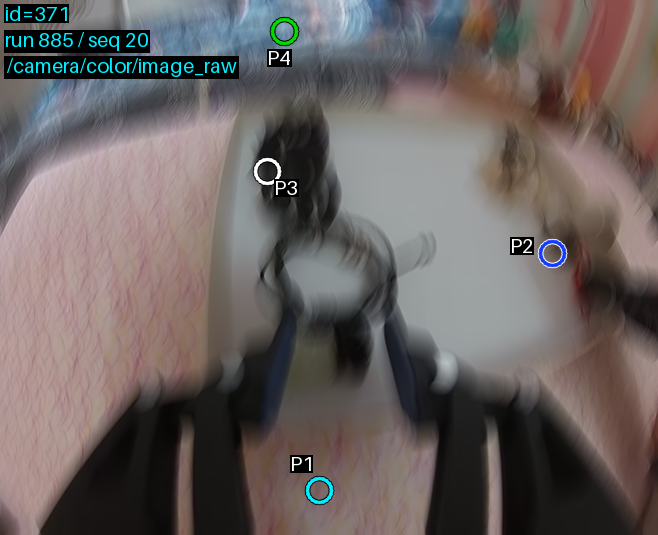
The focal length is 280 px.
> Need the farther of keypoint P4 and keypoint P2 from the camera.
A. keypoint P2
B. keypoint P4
B
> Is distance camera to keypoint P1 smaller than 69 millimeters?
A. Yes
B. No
B
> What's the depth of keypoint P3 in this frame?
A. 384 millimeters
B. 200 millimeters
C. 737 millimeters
B
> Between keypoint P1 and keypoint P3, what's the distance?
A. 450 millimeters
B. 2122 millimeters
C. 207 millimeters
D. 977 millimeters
C
